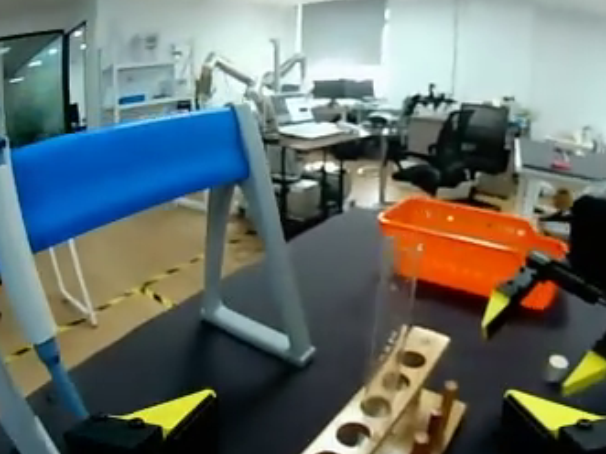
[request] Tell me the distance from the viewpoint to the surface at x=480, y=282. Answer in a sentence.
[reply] From the viewpoint of this photo, the surface at x=480, y=282 is 517 millimetres away.
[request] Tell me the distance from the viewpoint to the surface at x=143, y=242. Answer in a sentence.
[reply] From the viewpoint of this photo, the surface at x=143, y=242 is 2749 millimetres away.
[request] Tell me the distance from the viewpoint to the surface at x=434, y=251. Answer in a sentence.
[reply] From the viewpoint of this photo, the surface at x=434, y=251 is 541 millimetres away.
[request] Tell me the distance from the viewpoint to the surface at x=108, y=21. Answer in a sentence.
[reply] From the viewpoint of this photo, the surface at x=108, y=21 is 3834 millimetres away.
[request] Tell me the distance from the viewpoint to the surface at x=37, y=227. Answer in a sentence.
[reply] From the viewpoint of this photo, the surface at x=37, y=227 is 211 millimetres away.
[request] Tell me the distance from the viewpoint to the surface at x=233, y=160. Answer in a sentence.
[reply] From the viewpoint of this photo, the surface at x=233, y=160 is 348 millimetres away.
